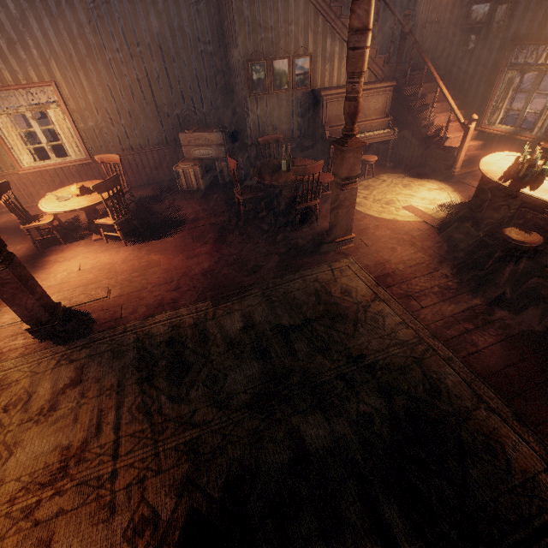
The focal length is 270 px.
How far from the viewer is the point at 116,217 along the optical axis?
16.1ft

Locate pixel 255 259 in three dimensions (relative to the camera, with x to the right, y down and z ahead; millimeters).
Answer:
(-309, -252, 4605)

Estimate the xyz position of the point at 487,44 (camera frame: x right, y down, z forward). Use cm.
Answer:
(475, -510, 610)

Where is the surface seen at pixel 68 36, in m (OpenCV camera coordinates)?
(-4.16, -4.82, 5.56)

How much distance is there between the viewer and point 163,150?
7.31 meters

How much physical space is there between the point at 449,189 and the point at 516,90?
8.04ft

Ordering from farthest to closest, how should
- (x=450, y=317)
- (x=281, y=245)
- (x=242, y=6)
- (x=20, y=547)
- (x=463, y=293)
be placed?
(x=242, y=6), (x=281, y=245), (x=463, y=293), (x=450, y=317), (x=20, y=547)

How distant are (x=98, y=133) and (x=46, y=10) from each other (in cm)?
215

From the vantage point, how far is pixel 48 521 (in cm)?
212

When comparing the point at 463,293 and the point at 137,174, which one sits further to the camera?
the point at 137,174

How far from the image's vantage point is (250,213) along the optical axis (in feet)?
19.2

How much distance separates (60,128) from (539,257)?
31.2ft

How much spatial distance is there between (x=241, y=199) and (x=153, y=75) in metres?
3.96

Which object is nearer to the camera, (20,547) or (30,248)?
(20,547)

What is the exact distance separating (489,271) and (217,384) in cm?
406

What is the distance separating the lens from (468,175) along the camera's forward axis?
6395 millimetres

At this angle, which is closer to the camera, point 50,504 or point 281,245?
point 50,504

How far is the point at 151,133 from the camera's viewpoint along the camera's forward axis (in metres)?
7.02

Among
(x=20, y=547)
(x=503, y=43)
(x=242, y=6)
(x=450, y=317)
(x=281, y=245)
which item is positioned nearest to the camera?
(x=20, y=547)

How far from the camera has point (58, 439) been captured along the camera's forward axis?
2.58 metres

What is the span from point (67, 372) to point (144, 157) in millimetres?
5981

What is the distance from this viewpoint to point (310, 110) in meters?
6.82

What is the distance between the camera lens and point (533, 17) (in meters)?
5.27
